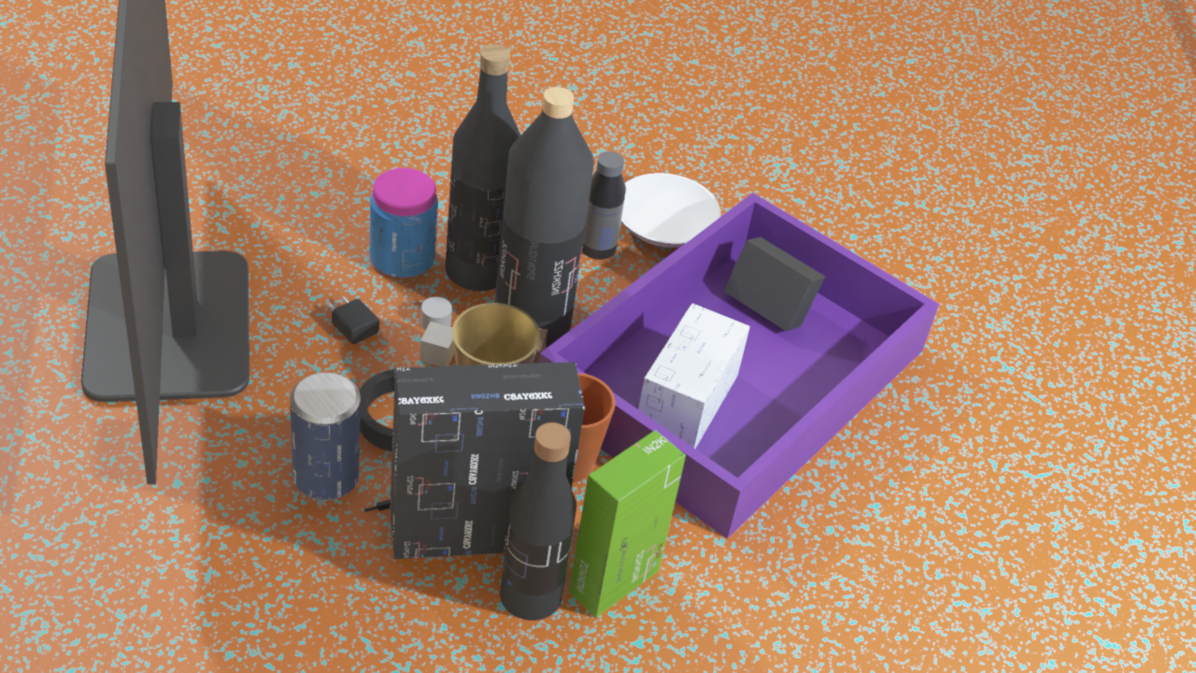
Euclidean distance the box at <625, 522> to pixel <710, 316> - 0.35 m
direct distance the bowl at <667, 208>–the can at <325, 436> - 0.61 m
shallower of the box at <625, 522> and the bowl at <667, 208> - The box
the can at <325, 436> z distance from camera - 1.52 m
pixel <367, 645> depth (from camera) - 1.48 m
